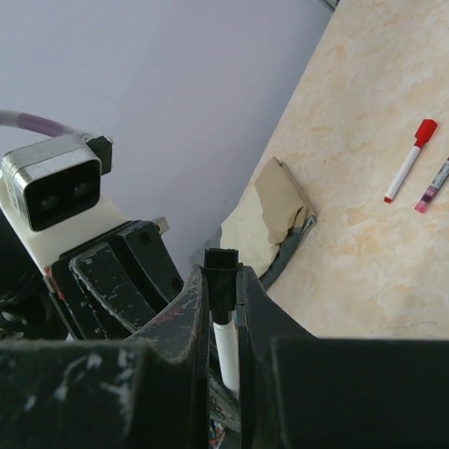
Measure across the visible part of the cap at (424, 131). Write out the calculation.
Actual size: about 3.2 cm
Opposite edges: (417, 146), (431, 120)
Apparent size = sqrt((431 - 417)^2 + (146 - 120)^2) = 30 px
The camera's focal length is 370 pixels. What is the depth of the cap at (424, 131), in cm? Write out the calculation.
Distance = focal length * actual size / apparent size = 370 * 3.2 / 30 = 39.5 cm
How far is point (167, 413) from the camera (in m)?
0.05
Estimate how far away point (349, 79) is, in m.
0.61
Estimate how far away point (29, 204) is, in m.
0.18
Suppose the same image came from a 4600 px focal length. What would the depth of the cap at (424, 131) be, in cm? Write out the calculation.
Distance = focal length * actual size / apparent size = 4600 * 3.2 / 30 = 490.7 cm
